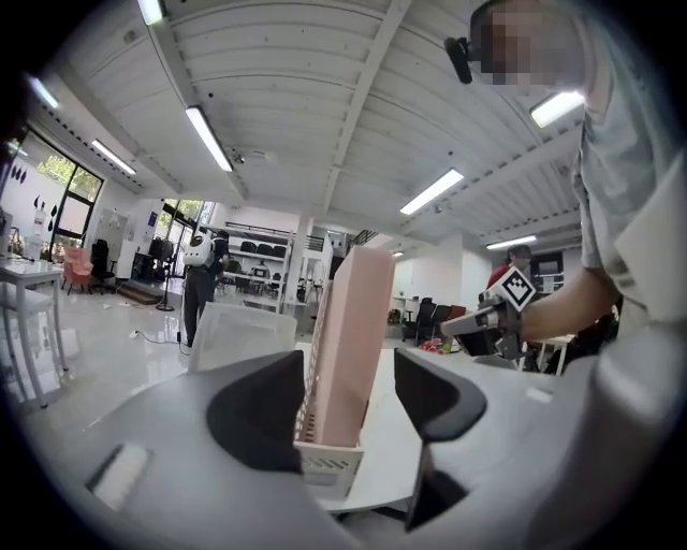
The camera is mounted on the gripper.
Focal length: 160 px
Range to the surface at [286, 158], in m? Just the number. 2.13
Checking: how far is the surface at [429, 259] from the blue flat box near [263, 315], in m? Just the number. not in frame
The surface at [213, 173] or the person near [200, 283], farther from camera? surface at [213, 173]
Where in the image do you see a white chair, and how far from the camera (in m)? [242, 335], 0.58 metres
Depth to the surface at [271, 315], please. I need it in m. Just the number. 0.66
